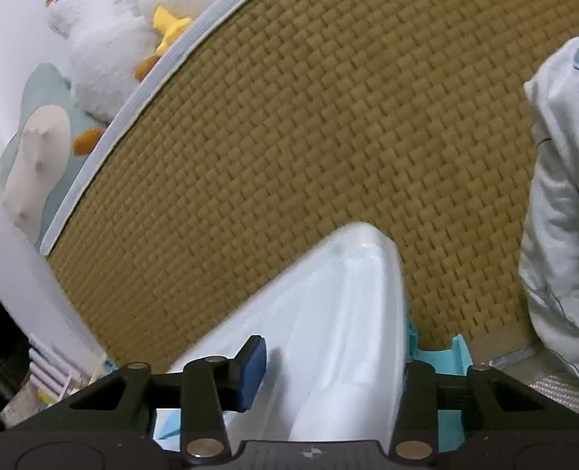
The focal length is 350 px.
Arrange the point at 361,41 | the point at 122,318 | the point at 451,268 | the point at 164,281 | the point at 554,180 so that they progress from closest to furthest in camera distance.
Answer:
the point at 554,180 < the point at 361,41 < the point at 451,268 < the point at 164,281 < the point at 122,318

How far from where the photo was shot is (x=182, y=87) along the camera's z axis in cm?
32.8

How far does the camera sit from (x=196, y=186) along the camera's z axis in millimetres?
365

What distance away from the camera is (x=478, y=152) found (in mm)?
262

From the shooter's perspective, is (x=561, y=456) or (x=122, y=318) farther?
(x=122, y=318)

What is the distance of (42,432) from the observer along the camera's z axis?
5.0 centimetres

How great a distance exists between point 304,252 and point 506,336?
0.214 metres

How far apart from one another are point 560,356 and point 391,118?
0.232 m

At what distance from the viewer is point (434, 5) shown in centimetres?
23.6

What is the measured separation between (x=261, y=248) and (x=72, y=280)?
34.8 cm

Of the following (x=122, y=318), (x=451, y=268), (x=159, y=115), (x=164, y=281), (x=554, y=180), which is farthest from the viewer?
(x=122, y=318)

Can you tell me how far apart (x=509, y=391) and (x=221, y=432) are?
6.9 centimetres

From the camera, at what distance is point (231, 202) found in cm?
35.9

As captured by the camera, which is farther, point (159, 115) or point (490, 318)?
point (159, 115)

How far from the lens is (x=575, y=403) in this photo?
17.6 centimetres

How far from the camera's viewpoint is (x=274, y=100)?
0.309m

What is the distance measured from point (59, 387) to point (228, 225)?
68.7 cm

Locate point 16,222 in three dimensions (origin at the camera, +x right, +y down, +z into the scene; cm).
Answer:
(-53.4, -3.6, 53.8)

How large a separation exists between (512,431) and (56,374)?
0.867m

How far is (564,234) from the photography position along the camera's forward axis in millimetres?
156

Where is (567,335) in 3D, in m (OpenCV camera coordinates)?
(0.188, 0.064, 0.176)

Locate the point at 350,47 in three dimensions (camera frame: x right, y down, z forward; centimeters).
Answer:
(5.0, -16.4, 27.2)
